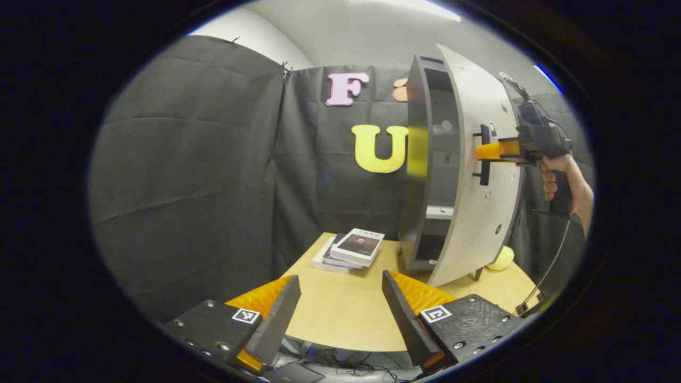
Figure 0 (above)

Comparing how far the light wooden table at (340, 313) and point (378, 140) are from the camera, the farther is point (378, 140).
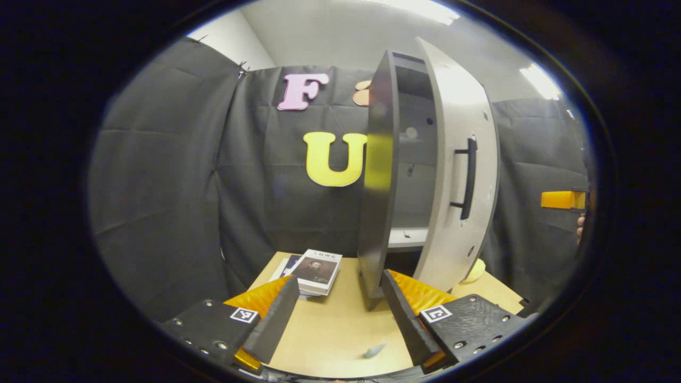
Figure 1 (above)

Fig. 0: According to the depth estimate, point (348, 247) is 0.711 metres from the camera.
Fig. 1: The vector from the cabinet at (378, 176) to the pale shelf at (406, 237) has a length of 0.223 metres.
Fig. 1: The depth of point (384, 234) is 0.398 metres.
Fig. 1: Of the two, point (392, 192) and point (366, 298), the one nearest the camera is point (392, 192).
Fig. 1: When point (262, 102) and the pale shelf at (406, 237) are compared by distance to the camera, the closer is the pale shelf at (406, 237).
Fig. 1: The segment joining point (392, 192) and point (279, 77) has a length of 1.142 metres.
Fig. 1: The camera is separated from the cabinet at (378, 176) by 0.500 metres.
